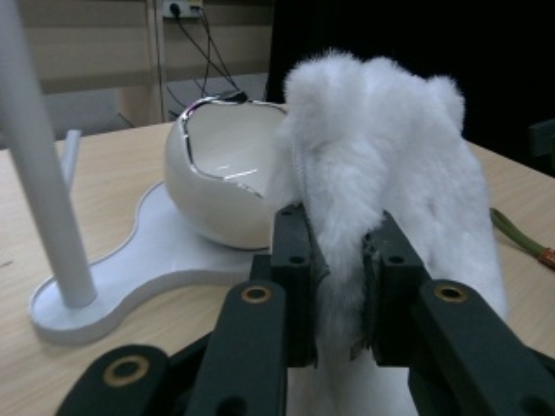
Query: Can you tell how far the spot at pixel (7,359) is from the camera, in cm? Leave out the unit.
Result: 23.1
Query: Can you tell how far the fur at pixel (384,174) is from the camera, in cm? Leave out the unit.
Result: 11.0
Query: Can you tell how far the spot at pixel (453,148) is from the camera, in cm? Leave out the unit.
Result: 15.5
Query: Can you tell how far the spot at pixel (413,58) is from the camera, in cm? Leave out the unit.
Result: 123.6
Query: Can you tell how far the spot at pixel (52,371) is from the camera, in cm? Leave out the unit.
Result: 22.6
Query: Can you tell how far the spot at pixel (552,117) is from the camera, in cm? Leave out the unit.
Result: 99.1
